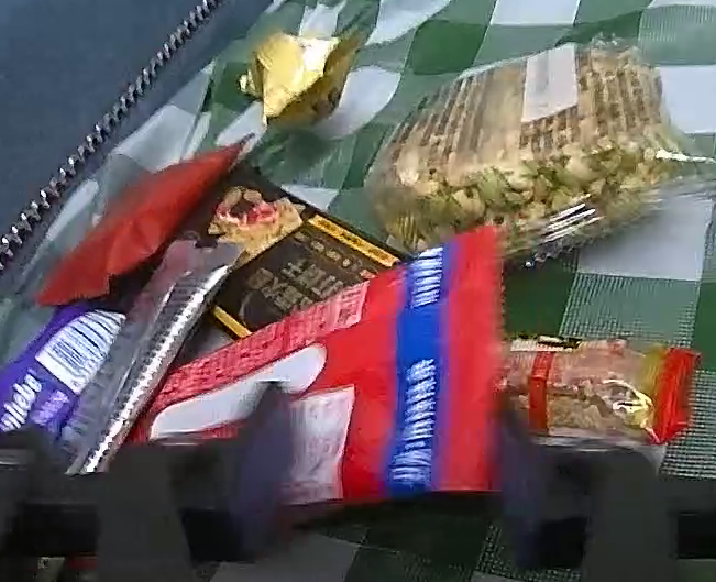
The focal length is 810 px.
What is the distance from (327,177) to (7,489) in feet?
0.665

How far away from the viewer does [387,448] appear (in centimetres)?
13.4

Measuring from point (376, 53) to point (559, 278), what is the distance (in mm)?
141

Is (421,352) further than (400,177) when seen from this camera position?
No

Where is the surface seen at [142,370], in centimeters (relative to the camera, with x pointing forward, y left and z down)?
(21.8, 5.8, 2.2)

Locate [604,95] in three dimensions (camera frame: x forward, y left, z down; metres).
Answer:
(0.196, -0.062, -0.048)

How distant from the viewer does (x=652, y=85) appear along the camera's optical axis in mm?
201

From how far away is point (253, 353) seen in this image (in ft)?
0.572

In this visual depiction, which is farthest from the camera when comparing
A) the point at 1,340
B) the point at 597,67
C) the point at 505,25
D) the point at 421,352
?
the point at 505,25

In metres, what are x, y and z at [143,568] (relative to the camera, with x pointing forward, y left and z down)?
(0.072, 0.020, 0.026)

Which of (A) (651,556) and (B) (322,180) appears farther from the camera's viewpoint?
(B) (322,180)

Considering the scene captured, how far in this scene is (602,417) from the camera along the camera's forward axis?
0.173 meters

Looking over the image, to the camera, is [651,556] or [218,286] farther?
[218,286]

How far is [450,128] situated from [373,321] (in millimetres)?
83

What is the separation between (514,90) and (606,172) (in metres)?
0.047

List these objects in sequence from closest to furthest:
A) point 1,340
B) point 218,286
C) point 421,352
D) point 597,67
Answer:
1. point 421,352
2. point 597,67
3. point 218,286
4. point 1,340

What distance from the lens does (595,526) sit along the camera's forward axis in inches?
3.15

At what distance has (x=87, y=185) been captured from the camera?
0.300 meters

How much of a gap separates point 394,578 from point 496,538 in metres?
0.024

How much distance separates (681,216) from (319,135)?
0.443 feet

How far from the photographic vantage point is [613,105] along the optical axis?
0.192m

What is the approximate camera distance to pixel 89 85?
0.983ft

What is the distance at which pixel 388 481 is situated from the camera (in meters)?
0.131
